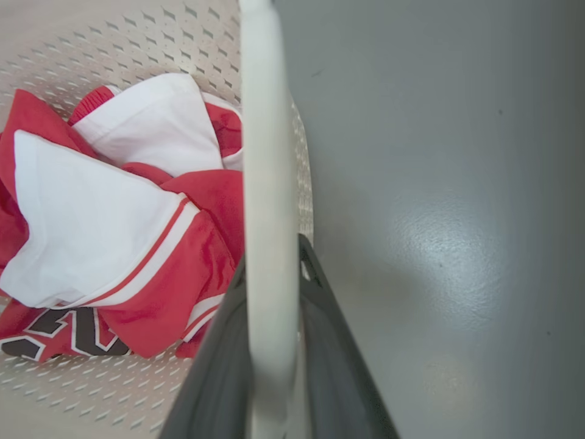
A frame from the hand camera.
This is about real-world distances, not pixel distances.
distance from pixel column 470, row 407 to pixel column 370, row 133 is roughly 7.5 inches
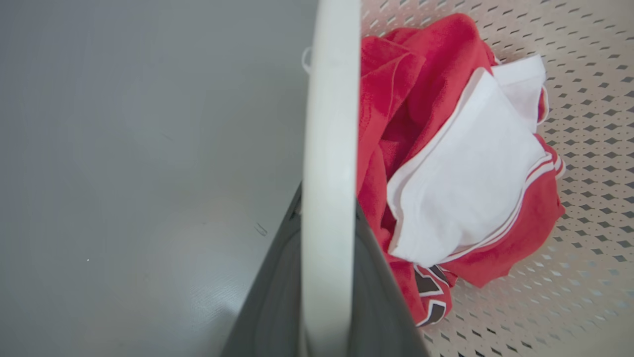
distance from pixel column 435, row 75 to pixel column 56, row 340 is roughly 13.5 inches
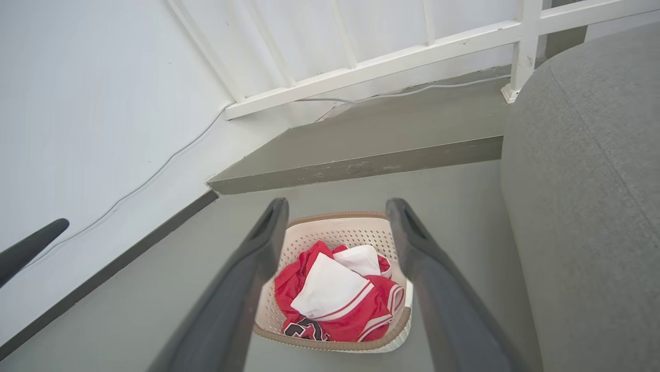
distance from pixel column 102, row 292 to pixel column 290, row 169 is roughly 30.9 inches
